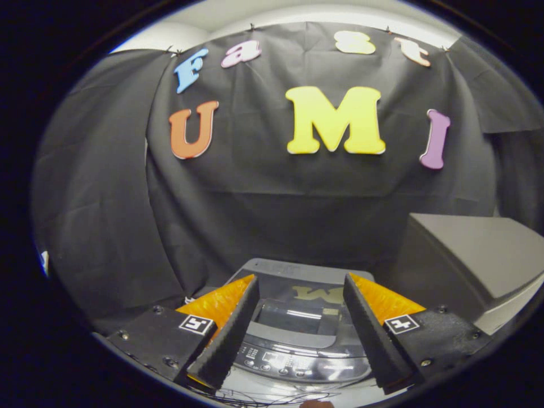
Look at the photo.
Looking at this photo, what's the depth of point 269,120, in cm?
~53.0 centimeters
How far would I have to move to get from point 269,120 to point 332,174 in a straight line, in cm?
~28.1 centimeters
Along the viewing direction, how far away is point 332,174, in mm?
~522 millimeters
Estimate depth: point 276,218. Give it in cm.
~60.1 centimeters
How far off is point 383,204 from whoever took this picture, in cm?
~50.1 centimeters
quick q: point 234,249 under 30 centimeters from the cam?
nope
